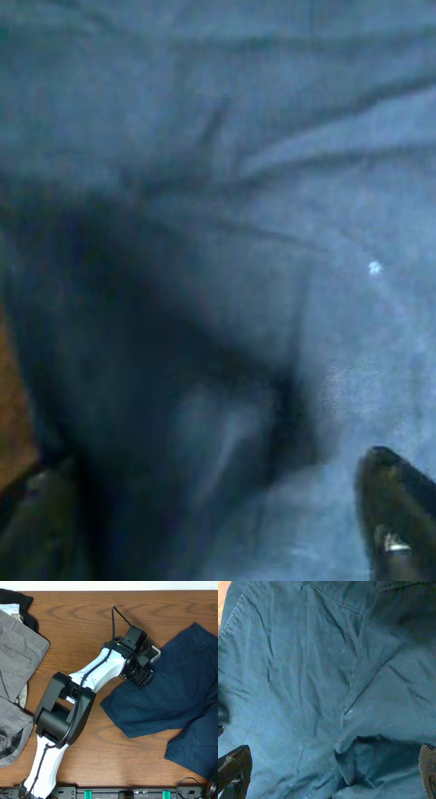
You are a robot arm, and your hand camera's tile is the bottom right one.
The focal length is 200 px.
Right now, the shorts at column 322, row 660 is 6.7 inches from the gripper tips.
